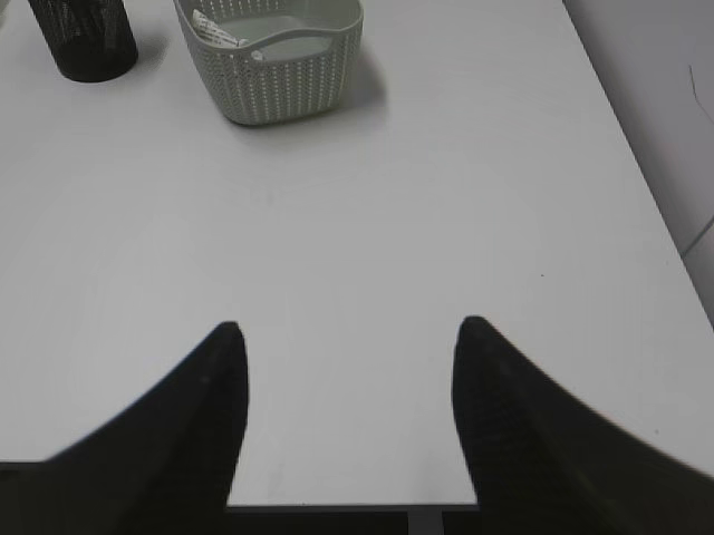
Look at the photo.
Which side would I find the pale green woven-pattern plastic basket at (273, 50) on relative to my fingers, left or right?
Should be left.
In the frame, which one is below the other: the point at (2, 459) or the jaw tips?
In the frame, the point at (2, 459) is below the jaw tips.
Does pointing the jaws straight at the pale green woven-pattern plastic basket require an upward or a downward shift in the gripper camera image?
Go up to aim at the pale green woven-pattern plastic basket.
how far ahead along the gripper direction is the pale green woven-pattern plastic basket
It's 388 millimeters.
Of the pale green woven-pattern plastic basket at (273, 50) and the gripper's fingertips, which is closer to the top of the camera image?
The pale green woven-pattern plastic basket at (273, 50) is closer to the top edge than the gripper's fingertips.
